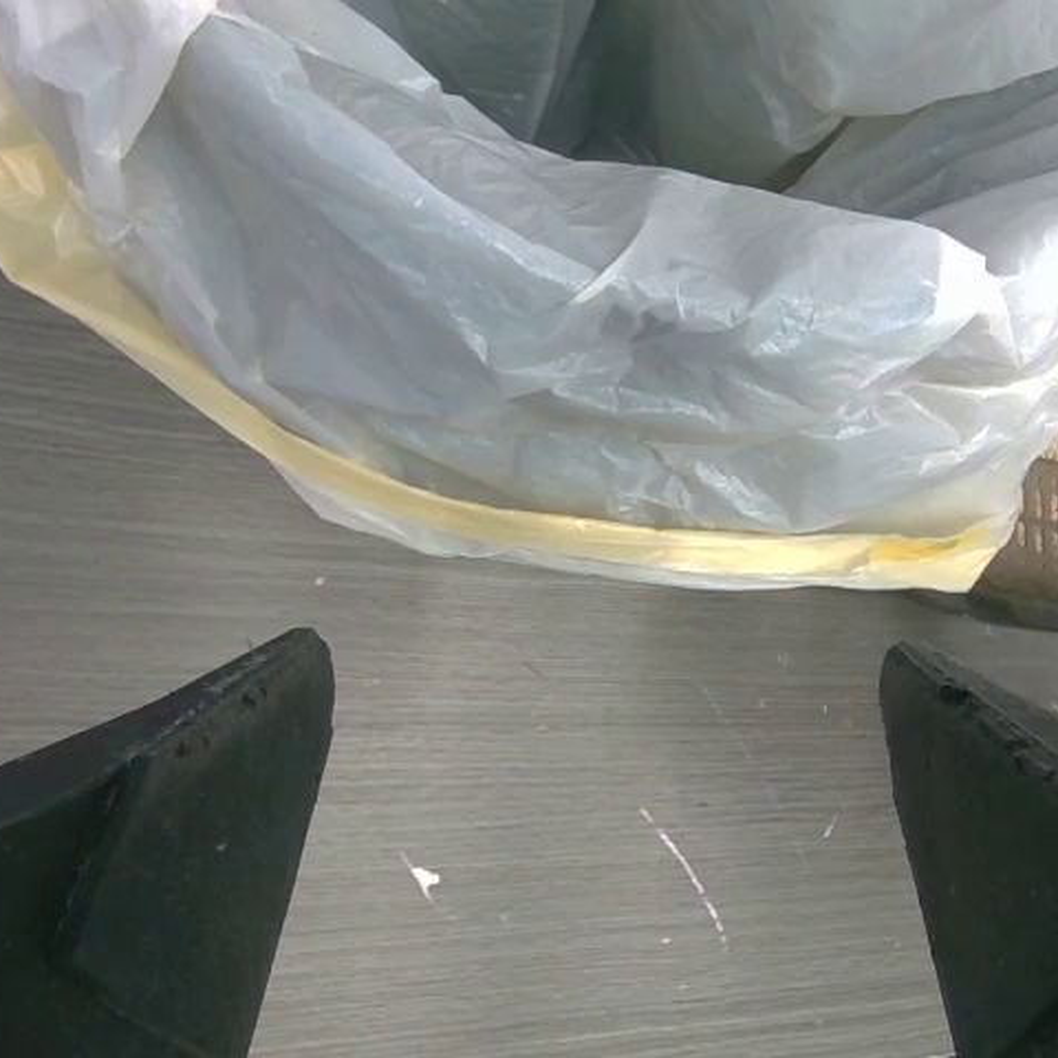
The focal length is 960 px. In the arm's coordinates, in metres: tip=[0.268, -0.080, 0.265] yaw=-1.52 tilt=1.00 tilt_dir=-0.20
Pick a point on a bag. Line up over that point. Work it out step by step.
Bag: pixel (642, 373)
Where the gripper would land: (383, 626)
Error right in the picture ≈ 0.005 m
Error up in the picture ≈ 0.044 m
Picture right, in the arm's axes = (cos(yaw), sin(yaw)) = (cos(-1.52), sin(-1.52)) = (0.051, -0.999)
Picture up, in the arm's axes = (-sin(yaw), cos(yaw)) = (0.999, 0.051)
Move = error right · picture right + error up · picture up = 0.005 · (0.051, -0.999) + 0.044 · (0.999, 0.051) = (0.044, -0.003) m
New position = tip + move = (0.268, -0.080) + (0.044, -0.003) = (0.312, -0.083) m
Distance to move = √(0.044² + (-0.003)²) = 0.044 m
Lined up before the move (within 0.02 m)? 0.044 ≥ 0.02, so no
